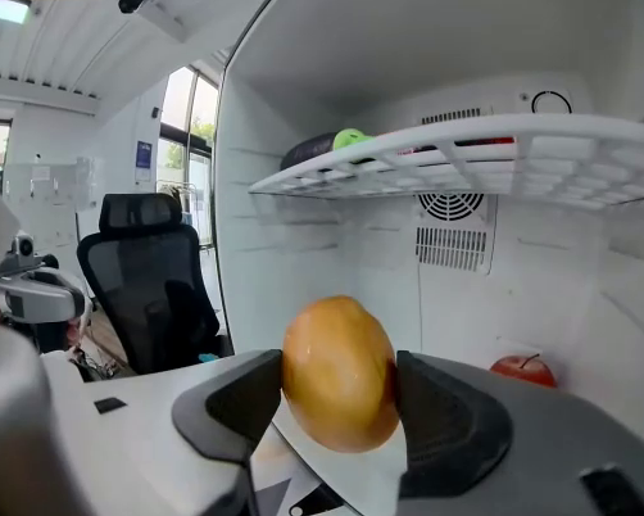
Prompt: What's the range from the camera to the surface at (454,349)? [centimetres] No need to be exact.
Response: 20

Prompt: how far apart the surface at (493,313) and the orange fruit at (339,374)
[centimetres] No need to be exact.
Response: 20

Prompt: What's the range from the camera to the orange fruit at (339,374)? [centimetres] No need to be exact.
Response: 8

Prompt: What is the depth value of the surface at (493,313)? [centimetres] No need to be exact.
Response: 17

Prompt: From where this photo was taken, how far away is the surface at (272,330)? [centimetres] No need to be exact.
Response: 27

